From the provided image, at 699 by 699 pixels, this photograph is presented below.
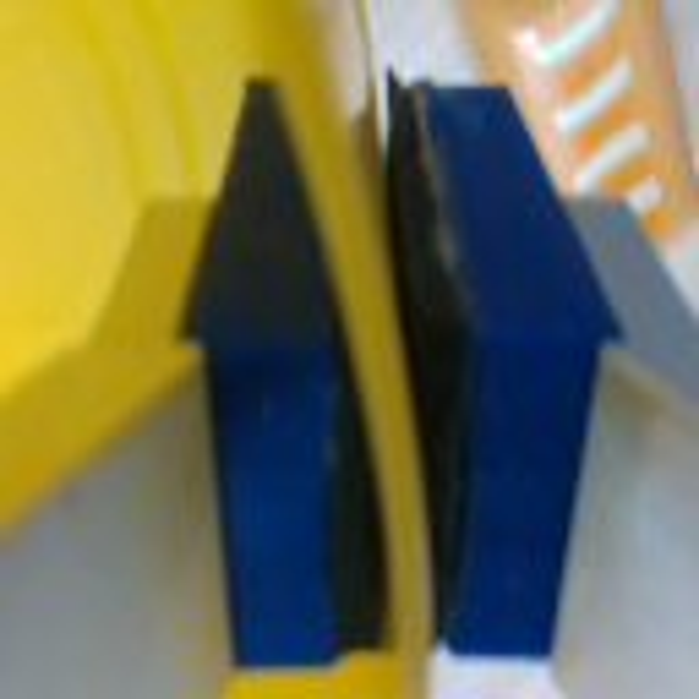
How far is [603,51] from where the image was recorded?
0.168 m

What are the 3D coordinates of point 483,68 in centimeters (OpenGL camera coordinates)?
(3.4, 5.5, -17.6)

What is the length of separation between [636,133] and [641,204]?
0.64 inches

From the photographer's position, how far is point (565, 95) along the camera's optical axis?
17.1cm

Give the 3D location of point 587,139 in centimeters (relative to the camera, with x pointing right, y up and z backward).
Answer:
(6.2, 4.1, -17.7)

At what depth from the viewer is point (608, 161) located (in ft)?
0.590

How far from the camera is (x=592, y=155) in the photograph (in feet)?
0.588

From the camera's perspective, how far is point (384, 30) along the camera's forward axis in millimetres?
181

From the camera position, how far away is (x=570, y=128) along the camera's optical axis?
175mm

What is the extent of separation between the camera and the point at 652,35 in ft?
0.563

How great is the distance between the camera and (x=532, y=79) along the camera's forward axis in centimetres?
17.0

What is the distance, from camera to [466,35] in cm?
17.8

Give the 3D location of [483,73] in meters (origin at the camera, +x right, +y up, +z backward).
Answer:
(0.035, 0.054, -0.178)

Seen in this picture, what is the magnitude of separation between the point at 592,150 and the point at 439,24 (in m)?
0.048

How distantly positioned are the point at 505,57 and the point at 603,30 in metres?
0.024
